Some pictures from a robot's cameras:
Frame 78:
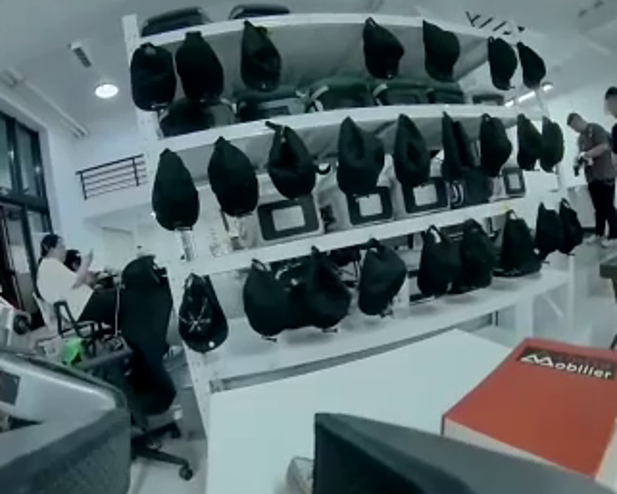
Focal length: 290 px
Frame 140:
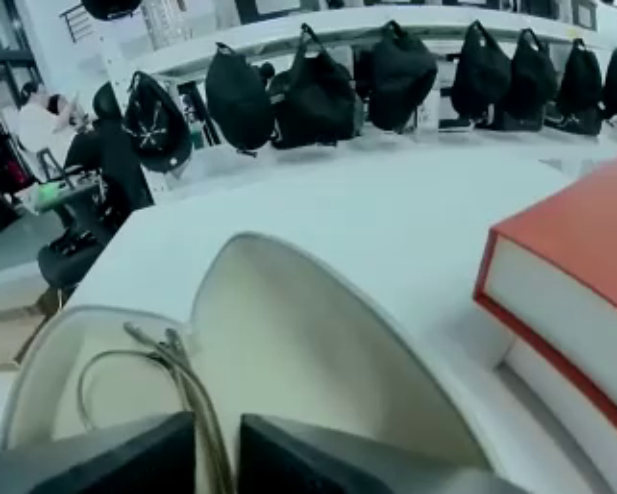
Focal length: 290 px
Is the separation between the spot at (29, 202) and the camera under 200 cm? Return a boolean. true
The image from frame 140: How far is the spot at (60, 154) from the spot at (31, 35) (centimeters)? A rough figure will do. 481 cm
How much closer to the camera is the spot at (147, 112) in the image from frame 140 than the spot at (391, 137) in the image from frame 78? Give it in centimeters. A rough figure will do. 62 cm
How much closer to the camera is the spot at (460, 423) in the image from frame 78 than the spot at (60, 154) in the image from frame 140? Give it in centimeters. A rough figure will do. 110 cm
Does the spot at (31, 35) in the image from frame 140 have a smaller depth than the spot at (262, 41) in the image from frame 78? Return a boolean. false
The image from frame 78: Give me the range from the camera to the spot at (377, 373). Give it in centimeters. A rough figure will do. 55 cm
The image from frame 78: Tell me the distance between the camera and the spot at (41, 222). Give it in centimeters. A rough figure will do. 399 cm
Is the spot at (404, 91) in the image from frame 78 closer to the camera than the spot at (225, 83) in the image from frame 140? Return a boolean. false
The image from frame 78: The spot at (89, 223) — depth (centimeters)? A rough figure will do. 491 cm
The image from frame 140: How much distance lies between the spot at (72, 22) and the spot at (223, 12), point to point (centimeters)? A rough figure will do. 585 cm
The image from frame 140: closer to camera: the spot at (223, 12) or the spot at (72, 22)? the spot at (223, 12)
